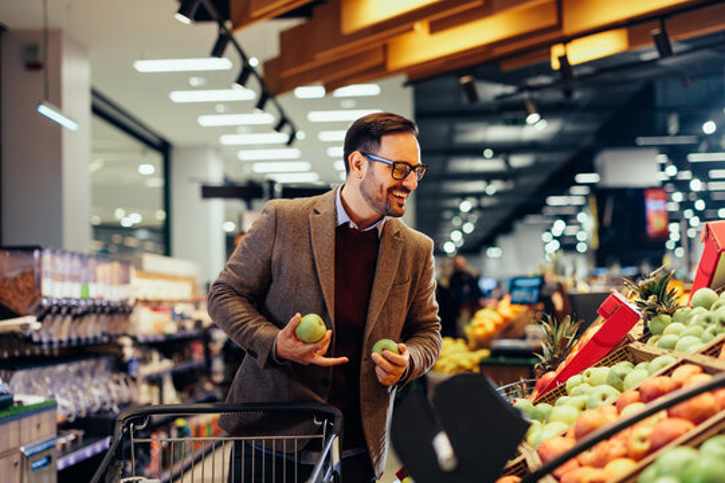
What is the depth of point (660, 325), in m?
2.500
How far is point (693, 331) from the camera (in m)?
2.176
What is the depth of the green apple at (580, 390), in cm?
216.4
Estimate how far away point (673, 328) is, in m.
2.326
